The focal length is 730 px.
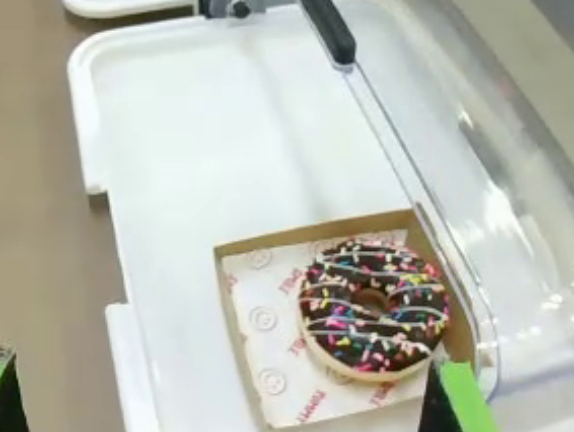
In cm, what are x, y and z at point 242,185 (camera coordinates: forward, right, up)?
(53.7, -3.2, 2.2)

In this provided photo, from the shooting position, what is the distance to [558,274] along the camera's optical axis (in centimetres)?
31.4

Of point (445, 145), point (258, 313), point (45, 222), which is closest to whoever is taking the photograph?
point (445, 145)

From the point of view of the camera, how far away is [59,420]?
42.5 cm

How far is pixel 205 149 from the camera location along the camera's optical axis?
0.558m

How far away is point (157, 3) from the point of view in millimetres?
650

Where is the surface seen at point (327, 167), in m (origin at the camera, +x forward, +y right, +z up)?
(0.554, 0.031, 0.036)

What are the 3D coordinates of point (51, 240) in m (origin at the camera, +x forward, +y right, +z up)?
(0.508, -0.168, -0.018)

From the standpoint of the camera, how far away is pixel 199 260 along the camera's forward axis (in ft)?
1.626

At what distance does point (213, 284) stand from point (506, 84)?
226 mm

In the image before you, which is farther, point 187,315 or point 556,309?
point 187,315

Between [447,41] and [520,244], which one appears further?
[447,41]

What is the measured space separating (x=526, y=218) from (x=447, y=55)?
0.362ft

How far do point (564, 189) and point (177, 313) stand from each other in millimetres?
252

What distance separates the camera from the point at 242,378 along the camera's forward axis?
1.428 ft

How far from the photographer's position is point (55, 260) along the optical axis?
499mm

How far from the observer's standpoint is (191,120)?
0.576 meters

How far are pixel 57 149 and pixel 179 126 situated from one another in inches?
3.91

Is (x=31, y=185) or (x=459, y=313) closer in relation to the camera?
(x=459, y=313)

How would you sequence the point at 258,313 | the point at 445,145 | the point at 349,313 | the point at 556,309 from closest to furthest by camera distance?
the point at 556,309 < the point at 445,145 < the point at 349,313 < the point at 258,313

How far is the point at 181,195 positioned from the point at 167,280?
0.244ft

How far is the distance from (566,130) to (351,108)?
1506mm

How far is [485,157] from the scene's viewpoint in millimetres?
341
